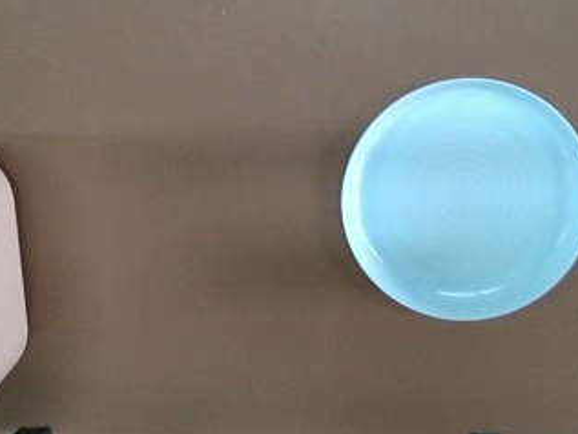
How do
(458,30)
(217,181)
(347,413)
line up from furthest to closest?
(347,413)
(217,181)
(458,30)

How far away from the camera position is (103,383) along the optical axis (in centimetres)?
60.8

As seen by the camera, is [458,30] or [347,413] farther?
[347,413]

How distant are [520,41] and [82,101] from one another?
1.086ft

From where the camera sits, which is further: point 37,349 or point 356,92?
point 37,349

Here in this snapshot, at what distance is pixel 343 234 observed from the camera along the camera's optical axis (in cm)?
55.1

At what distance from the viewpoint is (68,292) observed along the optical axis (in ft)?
1.93

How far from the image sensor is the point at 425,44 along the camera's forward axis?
1.664ft

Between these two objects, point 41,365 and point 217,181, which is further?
point 41,365

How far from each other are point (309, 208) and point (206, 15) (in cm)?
16.4

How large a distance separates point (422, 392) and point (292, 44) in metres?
0.30

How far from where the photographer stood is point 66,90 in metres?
0.55

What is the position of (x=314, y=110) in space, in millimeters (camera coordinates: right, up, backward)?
(19, 80, -529)

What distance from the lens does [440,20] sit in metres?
0.50

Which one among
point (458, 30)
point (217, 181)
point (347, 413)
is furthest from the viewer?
point (347, 413)

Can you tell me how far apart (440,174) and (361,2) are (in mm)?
139

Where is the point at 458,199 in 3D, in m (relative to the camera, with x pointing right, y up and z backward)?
(0.129, 0.013, -0.532)

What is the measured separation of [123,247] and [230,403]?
0.523 feet

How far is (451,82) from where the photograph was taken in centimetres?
49.8

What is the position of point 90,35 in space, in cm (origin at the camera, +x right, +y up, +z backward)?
(-15.0, 13.7, -53.2)

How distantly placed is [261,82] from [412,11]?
0.12 m

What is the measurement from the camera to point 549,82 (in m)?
0.50

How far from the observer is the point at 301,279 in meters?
0.56
